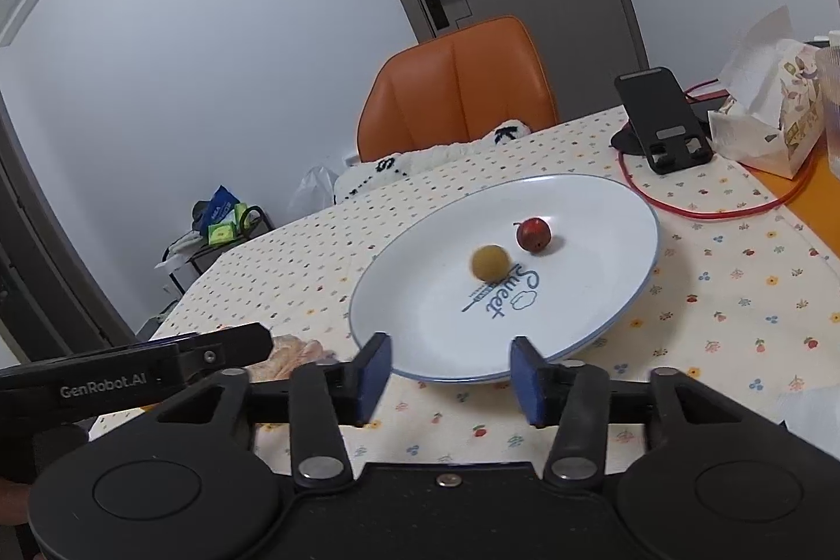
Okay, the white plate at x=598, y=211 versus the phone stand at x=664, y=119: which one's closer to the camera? The white plate.
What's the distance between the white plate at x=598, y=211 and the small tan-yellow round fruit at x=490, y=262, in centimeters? Roughly 8.5 cm.
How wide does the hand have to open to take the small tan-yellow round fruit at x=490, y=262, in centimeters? Roughly 3.0 cm.
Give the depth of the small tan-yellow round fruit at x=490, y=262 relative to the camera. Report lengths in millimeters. Roughly 293 mm.
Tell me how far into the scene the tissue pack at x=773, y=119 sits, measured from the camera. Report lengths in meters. Roughly 0.251 m.
